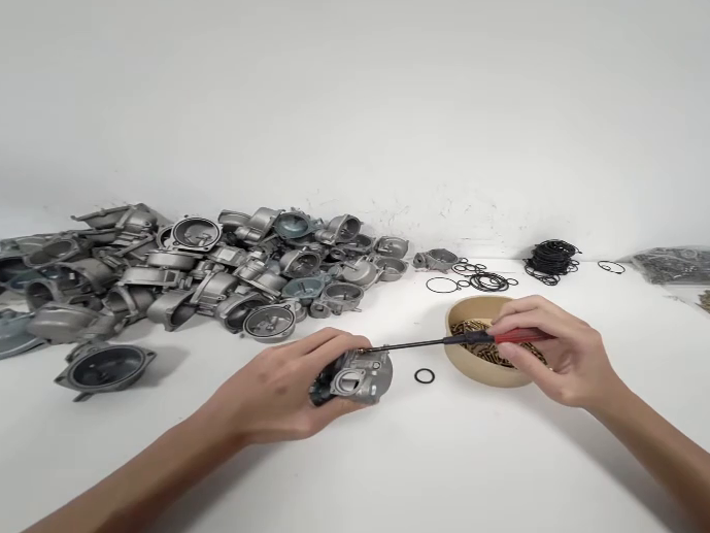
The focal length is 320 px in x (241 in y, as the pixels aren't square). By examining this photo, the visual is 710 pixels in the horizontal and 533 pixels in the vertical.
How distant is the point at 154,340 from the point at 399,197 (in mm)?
413

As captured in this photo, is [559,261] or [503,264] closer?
[559,261]

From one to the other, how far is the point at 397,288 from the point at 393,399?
217 millimetres

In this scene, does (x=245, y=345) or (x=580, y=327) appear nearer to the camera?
(x=580, y=327)

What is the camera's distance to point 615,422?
0.23m

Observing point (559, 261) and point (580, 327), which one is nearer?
point (580, 327)

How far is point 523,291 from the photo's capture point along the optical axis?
1.670ft

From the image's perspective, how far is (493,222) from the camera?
1.806 ft

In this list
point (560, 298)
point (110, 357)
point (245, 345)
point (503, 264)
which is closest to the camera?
point (110, 357)

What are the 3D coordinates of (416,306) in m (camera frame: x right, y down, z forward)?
(0.096, 0.079, 0.479)

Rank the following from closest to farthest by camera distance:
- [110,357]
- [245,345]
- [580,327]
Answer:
[580,327] → [110,357] → [245,345]

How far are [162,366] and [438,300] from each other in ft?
1.14

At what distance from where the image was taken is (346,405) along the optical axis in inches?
11.25

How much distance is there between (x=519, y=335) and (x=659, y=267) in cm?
55.3

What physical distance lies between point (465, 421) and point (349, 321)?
0.21 meters

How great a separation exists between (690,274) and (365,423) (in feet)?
2.21

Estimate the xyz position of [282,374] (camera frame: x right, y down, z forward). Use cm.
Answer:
(-5.1, 10.9, 27.8)

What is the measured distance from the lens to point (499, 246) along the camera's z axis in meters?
0.59

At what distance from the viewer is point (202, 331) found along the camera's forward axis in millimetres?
459

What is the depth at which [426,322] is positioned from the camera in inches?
17.68

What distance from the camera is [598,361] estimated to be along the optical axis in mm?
227

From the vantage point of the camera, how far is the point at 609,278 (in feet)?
1.81

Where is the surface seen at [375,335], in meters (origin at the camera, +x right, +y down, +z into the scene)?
(0.032, 0.116, 0.429)
